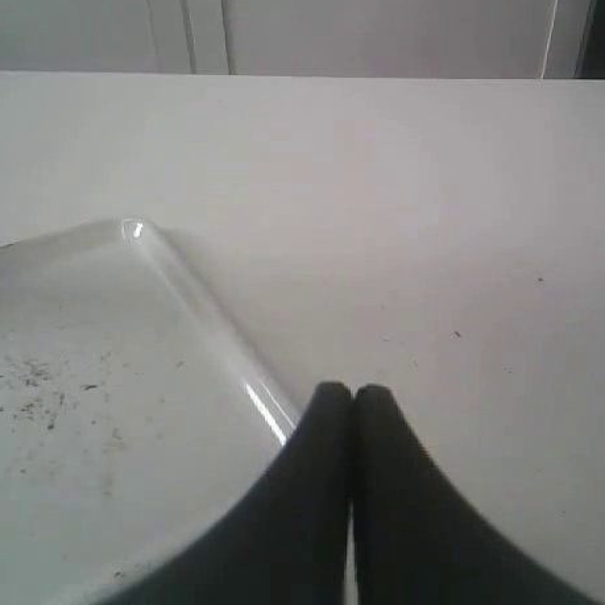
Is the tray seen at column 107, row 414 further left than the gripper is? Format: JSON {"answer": true}
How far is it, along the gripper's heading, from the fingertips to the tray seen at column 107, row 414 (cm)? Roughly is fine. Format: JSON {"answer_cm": 17}
